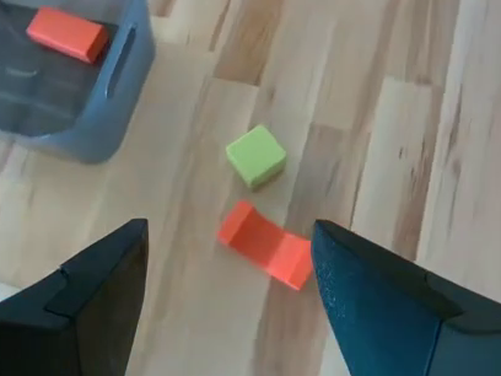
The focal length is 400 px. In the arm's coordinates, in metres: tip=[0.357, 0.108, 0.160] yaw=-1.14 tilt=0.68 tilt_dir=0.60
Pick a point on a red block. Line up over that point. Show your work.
Red block: at (265, 245)
Where the gripper would land: (249, 277)
Error right in the picture ≈ 0.011 m
Error up in the picture ≈ 0.020 m
Picture right, in the arm's axes = (cos(yaw), sin(yaw)) = (cos(-1.14), sin(-1.14)) = (0.418, -0.909)
Picture up, in the arm's axes = (-sin(yaw), cos(yaw)) = (0.909, 0.418)
Move = error right × picture right + error up × picture up = 0.011 × (0.418, -0.909) + 0.020 × (0.909, 0.418) = (0.023, -0.002) m
Goal = tip + move = (0.357, 0.108) + (0.023, -0.002) = (0.380, 0.106) m
Distance to move = √(0.023² + (-0.002)²) = 0.023 m
Lined up before the move (within 0.02 m)? 0.023 ≥ 0.02, so no
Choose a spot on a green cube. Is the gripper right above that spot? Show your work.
Green cube: at (256, 156)
Where the gripper would land: (249, 277)
Error right in the picture ≈ 0.007 m
Error up in the picture ≈ 0.076 m
Picture right, in the arm's axes = (cos(yaw), sin(yaw)) = (cos(-1.14), sin(-1.14)) = (0.418, -0.909)
Picture up, in the arm's axes = (-sin(yaw), cos(yaw)) = (0.909, 0.418)
Move = error right × picture right + error up × picture up = 0.007 × (0.418, -0.909) + 0.076 × (0.909, 0.418) = (0.072, 0.025) m
Goal = tip + move = (0.357, 0.108) + (0.072, 0.025) = (0.429, 0.133) m
Distance to move = √(0.072² + 0.025²) = 0.076 m
Lined up (within 0.02 m)? 0.076 ≥ 0.02, so no
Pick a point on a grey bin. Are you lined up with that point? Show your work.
Grey bin: at (112, 118)
Where the gripper would land: (249, 277)
Error right in the picture ≈ -0.089 m
Error up in the picture ≈ 0.104 m
Picture right, in the arm's axes = (cos(yaw), sin(yaw)) = (cos(-1.14), sin(-1.14)) = (0.418, -0.909)
Picture up, in the arm's axes = (-sin(yaw), cos(yaw)) = (0.909, 0.418)
Move = error right × picture right + error up × picture up = -0.089 × (0.418, -0.909) + 0.104 × (0.909, 0.418) = (0.057, 0.124) m
Goal = tip + move = (0.357, 0.108) + (0.057, 0.124) = (0.414, 0.232) m
Distance to move = √(0.057² + 0.124²) = 0.136 m
Lined up (within 0.02 m)? 0.136 ≥ 0.02, so no
